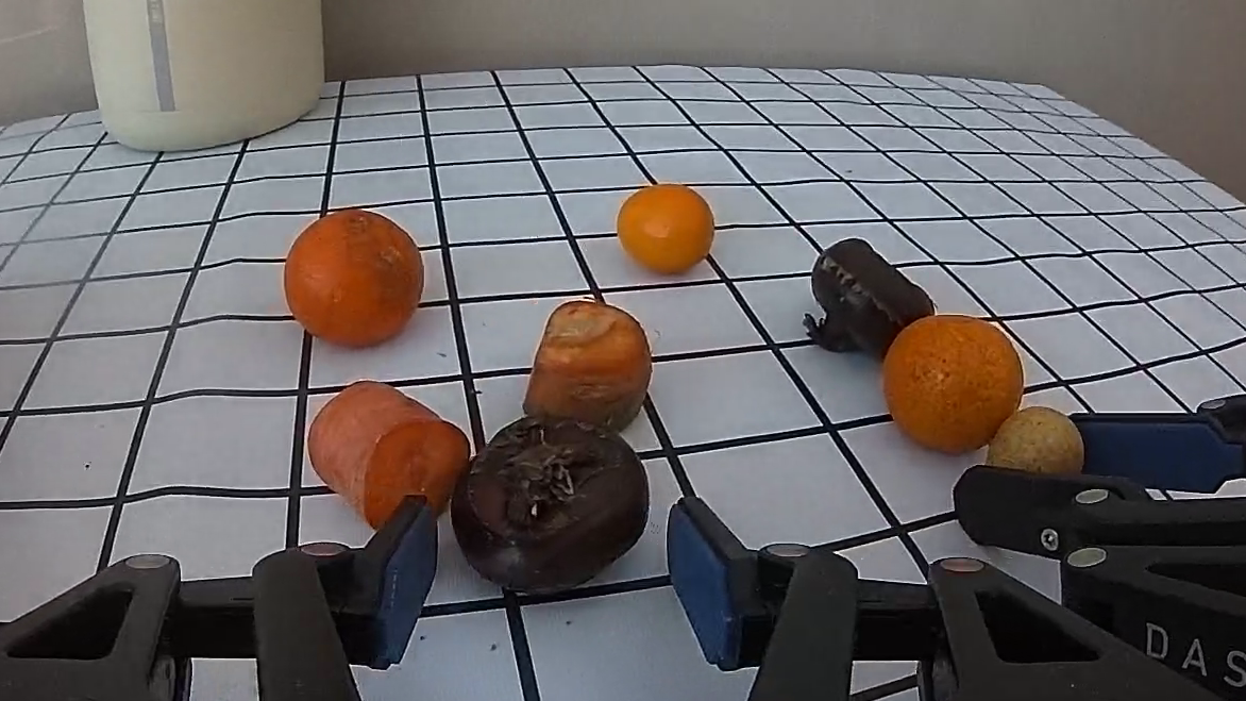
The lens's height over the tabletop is 13.5 centimeters.
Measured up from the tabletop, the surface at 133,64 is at 5.0 centimeters.
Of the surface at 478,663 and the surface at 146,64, the surface at 478,663 is lower.
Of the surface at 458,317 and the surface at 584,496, the surface at 458,317 is lower.
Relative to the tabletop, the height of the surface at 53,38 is 4.8 centimeters.
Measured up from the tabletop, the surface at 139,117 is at 2.2 centimeters.
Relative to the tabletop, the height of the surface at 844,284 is 2.7 centimeters.
